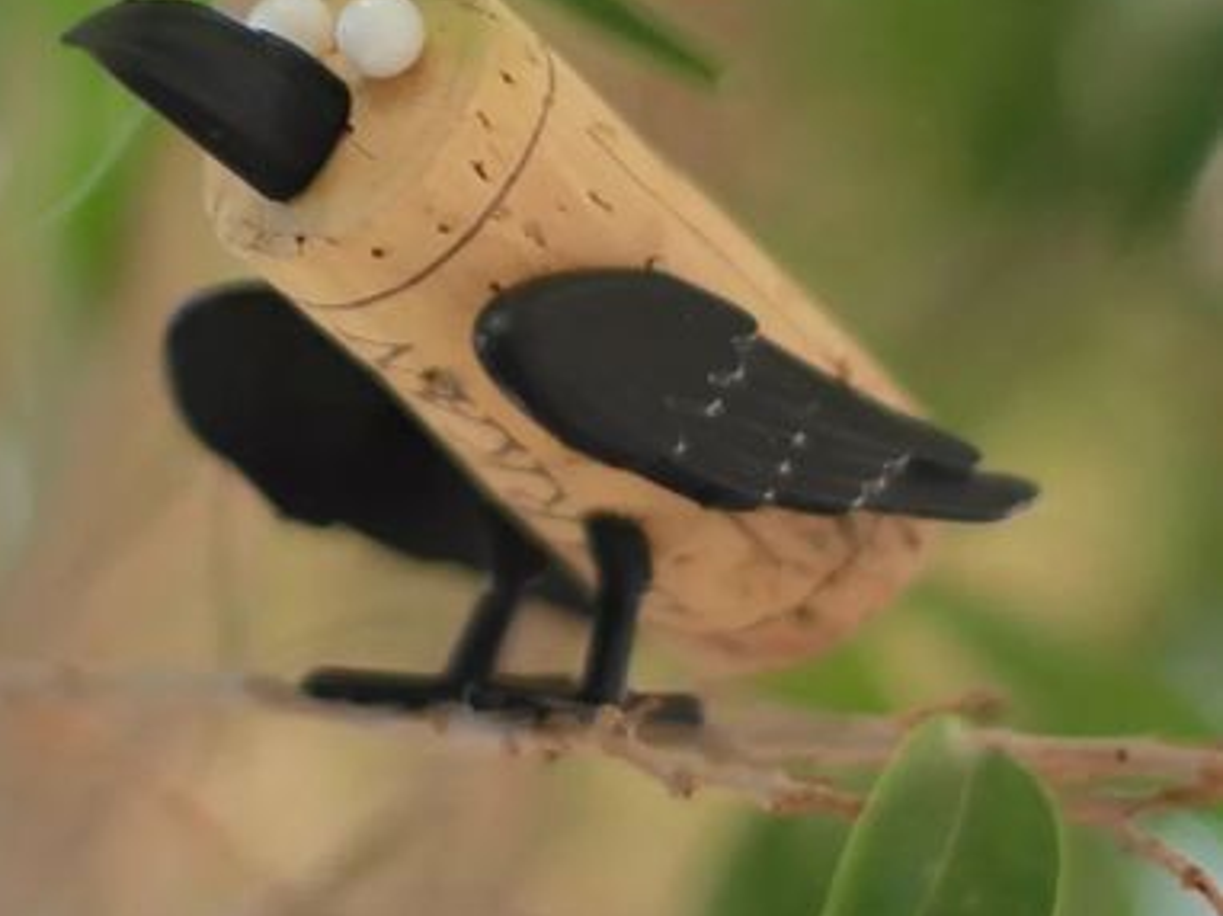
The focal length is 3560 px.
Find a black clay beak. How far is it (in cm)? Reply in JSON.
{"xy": [225, 88], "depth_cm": 19.4}
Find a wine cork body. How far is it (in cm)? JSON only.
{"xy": [523, 219], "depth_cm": 20.1}
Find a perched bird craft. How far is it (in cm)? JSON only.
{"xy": [520, 341], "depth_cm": 19.6}
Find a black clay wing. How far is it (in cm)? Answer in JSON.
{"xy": [721, 405], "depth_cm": 20.6}
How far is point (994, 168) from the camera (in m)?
0.29
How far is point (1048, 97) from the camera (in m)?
0.28
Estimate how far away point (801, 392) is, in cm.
21.1
